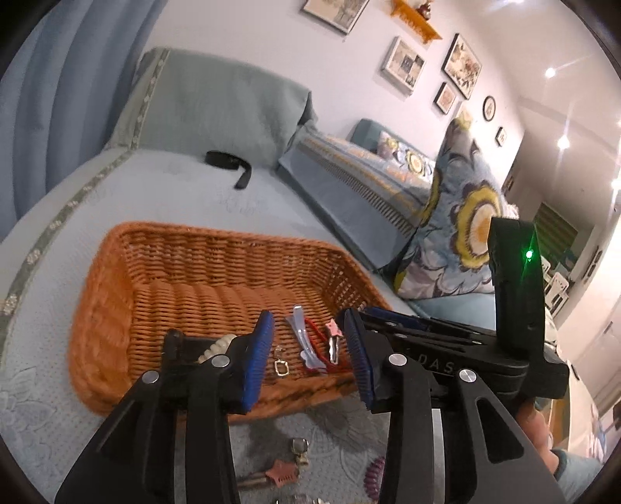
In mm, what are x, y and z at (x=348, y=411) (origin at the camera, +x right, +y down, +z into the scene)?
(37, 150, 193)

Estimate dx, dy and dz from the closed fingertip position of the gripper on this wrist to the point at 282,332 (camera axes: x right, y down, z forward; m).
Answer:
(-0.028, 0.042, 0.100)

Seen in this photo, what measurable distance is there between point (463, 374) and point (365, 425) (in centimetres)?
17.3

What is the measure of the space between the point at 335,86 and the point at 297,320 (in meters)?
1.303

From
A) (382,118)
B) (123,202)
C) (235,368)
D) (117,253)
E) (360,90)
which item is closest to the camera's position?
(235,368)

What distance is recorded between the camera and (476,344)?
0.334 ft

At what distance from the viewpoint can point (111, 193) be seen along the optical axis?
0.343m

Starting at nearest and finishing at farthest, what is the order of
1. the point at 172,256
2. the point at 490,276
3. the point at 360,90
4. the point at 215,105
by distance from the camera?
the point at 172,256 < the point at 490,276 < the point at 215,105 < the point at 360,90

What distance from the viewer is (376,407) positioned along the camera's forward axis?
0.060 meters

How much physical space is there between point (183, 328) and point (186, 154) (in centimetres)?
84.9

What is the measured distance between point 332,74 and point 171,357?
1383 mm

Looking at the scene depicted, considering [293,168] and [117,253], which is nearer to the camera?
[117,253]

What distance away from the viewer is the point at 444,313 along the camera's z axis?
41.1 centimetres

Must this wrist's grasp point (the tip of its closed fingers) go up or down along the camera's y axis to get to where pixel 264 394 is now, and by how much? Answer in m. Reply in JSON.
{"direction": "down", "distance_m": 0.049}

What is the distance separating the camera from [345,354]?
23.6 cm

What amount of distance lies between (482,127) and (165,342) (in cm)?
269.8

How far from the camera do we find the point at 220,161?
2.496 feet

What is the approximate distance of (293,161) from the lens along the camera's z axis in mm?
918

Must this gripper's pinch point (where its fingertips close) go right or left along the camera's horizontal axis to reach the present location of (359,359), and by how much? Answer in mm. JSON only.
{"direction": "right", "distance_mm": 19}

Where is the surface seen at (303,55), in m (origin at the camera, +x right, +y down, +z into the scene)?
(-0.035, -1.019, 0.888)

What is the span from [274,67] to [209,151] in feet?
1.895

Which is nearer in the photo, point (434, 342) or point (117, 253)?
point (434, 342)

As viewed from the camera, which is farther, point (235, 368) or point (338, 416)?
point (338, 416)

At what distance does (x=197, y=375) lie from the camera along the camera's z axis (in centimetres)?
6.7

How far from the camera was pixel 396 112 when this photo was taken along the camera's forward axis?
128.6 cm

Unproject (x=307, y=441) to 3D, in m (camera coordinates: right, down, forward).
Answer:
(-0.002, 0.154, 0.155)

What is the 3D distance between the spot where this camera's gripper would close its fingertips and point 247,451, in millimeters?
122
